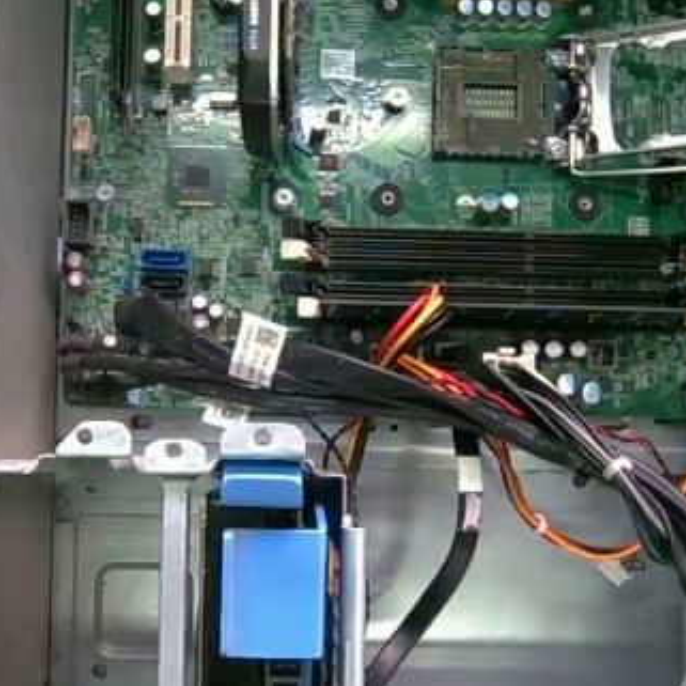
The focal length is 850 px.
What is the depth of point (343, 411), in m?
0.25
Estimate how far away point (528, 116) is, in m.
0.32
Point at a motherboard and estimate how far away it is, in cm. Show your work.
Pixel: (321, 103)
Edges: (66, 152), (684, 166)
Apparent size = sqrt((684 - 66)^2 + (166 - 152)^2) = 618 px
Actual size ≈ 22.8 cm
Depth = focal length * actual size / apparent size = 850 * 22.8 / 618 = 31.4 cm
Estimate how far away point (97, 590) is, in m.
0.32
